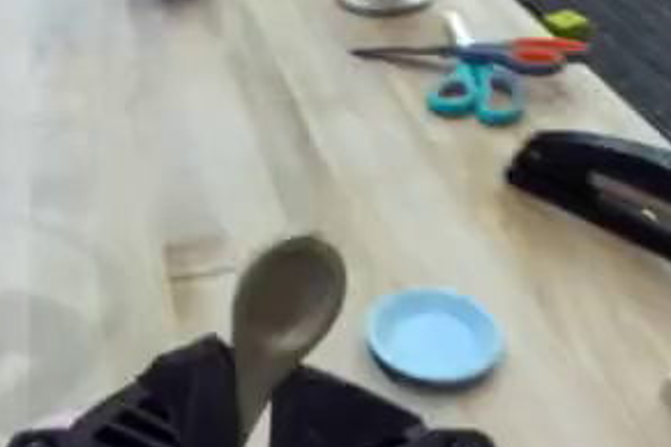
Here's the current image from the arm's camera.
How broad is the light blue dish (inches)?
=> ~3.1 in.
How far into the scene is the light blue dish, counting from the camera (inches)?
=> ~19.8 in.
Depth to the black stapler, please. (in inches)
=> ~22.0 in.
